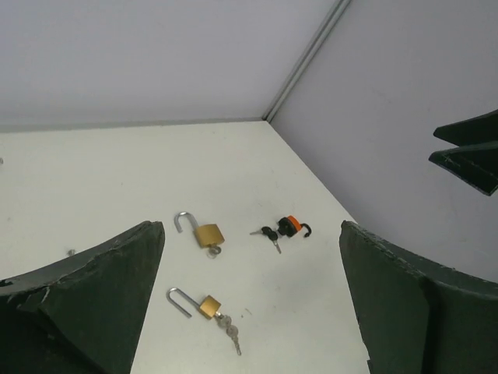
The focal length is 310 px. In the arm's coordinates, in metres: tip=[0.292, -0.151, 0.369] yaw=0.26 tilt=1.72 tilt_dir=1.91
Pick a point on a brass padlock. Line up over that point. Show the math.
Brass padlock: at (210, 238)
Going straight down, the gripper lands: below the picture
Offset right in the picture ≈ 0.079 m
Offset up in the picture ≈ 0.269 m
Picture right, in the arm's axes = (cos(yaw), sin(yaw)) = (cos(0.26), sin(0.26)) = (0.966, 0.257)
Picture up, in the arm's axes = (-sin(yaw), cos(yaw)) = (-0.257, 0.966)
Move = offset right * picture right + offset up * picture up = 0.079 * (0.966, 0.257) + 0.269 * (-0.257, 0.966) = (0.007, 0.280) m
Target = tip + move = (0.292, -0.151) + (0.007, 0.280) = (0.299, 0.129) m
Length of the move = sqrt(0.007^2 + 0.280^2) = 0.280 m
Lined up already (within 0.02 m)? 0.280 >= 0.02, so no
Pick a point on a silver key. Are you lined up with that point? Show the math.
Silver key: at (232, 331)
Going straight down, the gripper lands: below the picture
Offset right in the picture ≈ 0.142 m
Offset up in the picture ≈ 0.118 m
Picture right, in the arm's axes = (cos(yaw), sin(yaw)) = (cos(0.26), sin(0.26)) = (0.966, 0.257)
Picture up, in the arm's axes = (-sin(yaw), cos(yaw)) = (-0.257, 0.966)
Move = offset right * picture right + offset up * picture up = 0.142 * (0.966, 0.257) + 0.118 * (-0.257, 0.966) = (0.107, 0.150) m
Target = tip + move = (0.292, -0.151) + (0.107, 0.150) = (0.399, -0.001) m
Length of the move = sqrt(0.107^2 + 0.150^2) = 0.184 m
Lined up (within 0.02 m)? 0.184 >= 0.02, so no
